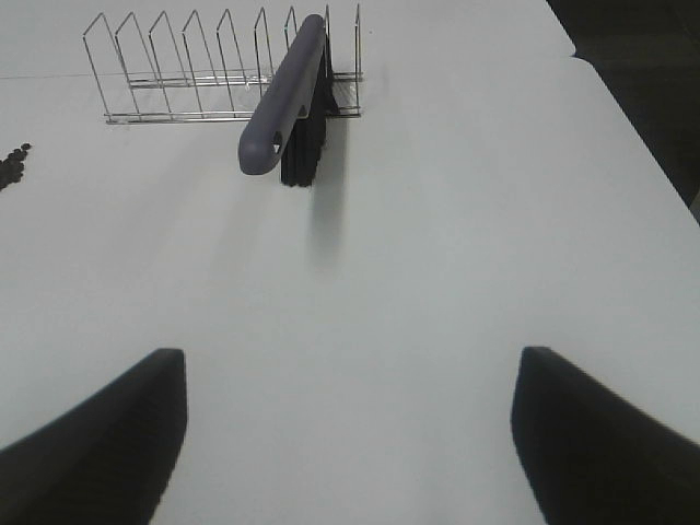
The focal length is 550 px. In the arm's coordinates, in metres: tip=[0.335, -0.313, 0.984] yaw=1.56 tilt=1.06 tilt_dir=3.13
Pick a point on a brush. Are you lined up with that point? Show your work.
Brush: pixel (286, 98)
Going straight down, the gripper lands: below the image
Offset right in the image ≈ -0.047 m
Offset up in the image ≈ 0.327 m
Image right, in the arm's axes = (cos(yaw), sin(yaw)) = (cos(1.56), sin(1.56)) = (0.011, 1.000)
Image up, in the arm's axes = (-sin(yaw), cos(yaw)) = (-1.000, 0.011)
Move = offset right × image right + offset up × image up = -0.047 × (0.011, 1.000) + 0.327 × (-1.000, 0.011) = (-0.328, -0.043) m
Goal = tip + move = (0.335, -0.313) + (-0.328, -0.043) = (0.007, -0.356) m
Length of the move = √((-0.328)² + (-0.043)²) = 0.331 m
Lined up (within 0.02 m)? 0.331 ≥ 0.02, so no
